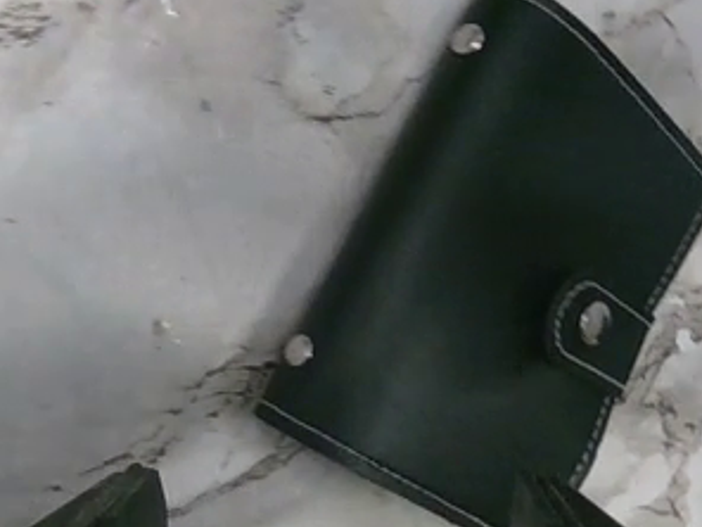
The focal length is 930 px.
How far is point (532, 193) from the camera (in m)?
0.195
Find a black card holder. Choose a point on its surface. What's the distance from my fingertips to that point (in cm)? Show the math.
Where the fingertips would meet: pixel (335, 495), depth ≈ 14.9 cm
Black card holder: pixel (468, 343), depth ≈ 19.4 cm
Forward = object depth - fingertip depth = 19.4 - 14.9 = 4.5 cm
Right of the fingertips ≈ 2.6 cm
Down from the fingertips ≈ -2.6 cm
Distance = √(forward² + right² + down²) = √(4.5² + 2.6² + (-2.6)²) = 5.8 cm
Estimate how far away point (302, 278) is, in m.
0.195
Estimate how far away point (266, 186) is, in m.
0.188
